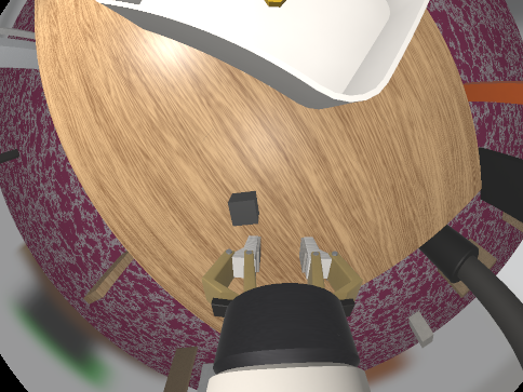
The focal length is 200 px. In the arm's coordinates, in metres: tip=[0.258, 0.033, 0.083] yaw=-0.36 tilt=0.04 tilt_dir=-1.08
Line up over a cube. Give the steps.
Cube: at (243, 209)
Where the gripper would land: (278, 224)
Error right in the picture ≈ -0.034 m
Error up in the picture ≈ 0.029 m
Picture right, in the arm's axes = (cos(yaw), sin(yaw)) = (cos(-0.36), sin(-0.36)) = (0.936, -0.352)
Picture up, in the arm's axes = (-sin(yaw), cos(yaw)) = (0.352, 0.936)
Move = error right × picture right + error up × picture up = -0.034 × (0.936, -0.352) + 0.029 × (0.352, 0.936) = (-0.022, 0.039) m
Target = tip + move = (0.258, 0.033) + (-0.022, 0.039) = (0.236, 0.072) m
Length of the move = √((-0.022)² + 0.039²) = 0.045 m
Already lined up (within 0.02 m)? 0.045 ≥ 0.02, so no
